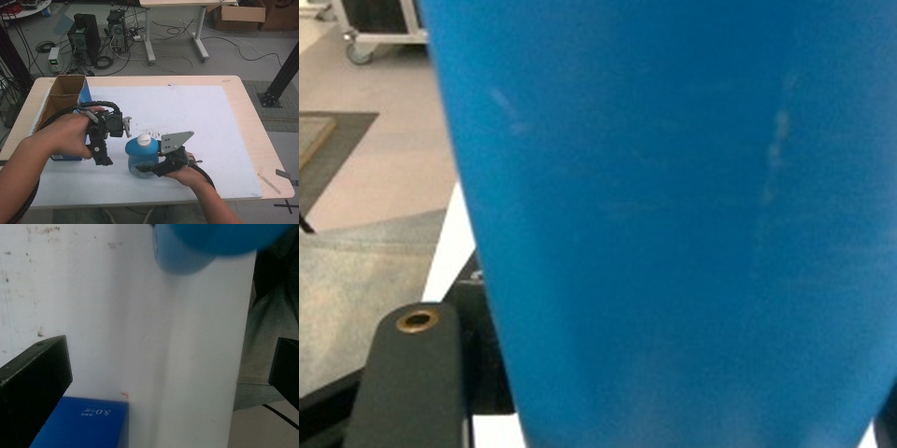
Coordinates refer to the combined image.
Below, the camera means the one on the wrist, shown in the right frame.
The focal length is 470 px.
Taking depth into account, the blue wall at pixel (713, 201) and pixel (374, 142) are 1716 millimeters apart.
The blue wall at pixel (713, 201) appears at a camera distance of 41 millimeters.
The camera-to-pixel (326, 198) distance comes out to 1344 millimeters.
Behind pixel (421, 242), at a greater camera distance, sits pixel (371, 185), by 1000 millimeters.
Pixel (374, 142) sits 1562 millimeters from the camera.
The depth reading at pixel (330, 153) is 1511 millimeters.
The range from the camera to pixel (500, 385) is 79 millimeters.
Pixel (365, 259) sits 365 millimeters from the camera.
